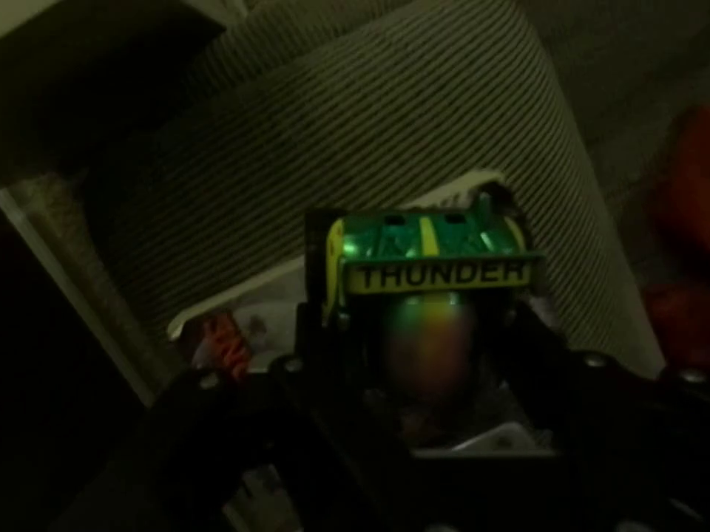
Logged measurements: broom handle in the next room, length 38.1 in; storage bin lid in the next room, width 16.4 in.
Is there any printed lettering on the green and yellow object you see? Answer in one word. Yes
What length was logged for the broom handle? The broom handle's logged length is 38.1 in.
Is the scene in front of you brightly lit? No, it's quite dark.
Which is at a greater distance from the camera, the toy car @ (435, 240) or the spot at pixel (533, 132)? the spot at pixel (533, 132)
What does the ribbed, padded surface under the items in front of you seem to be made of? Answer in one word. Fabric
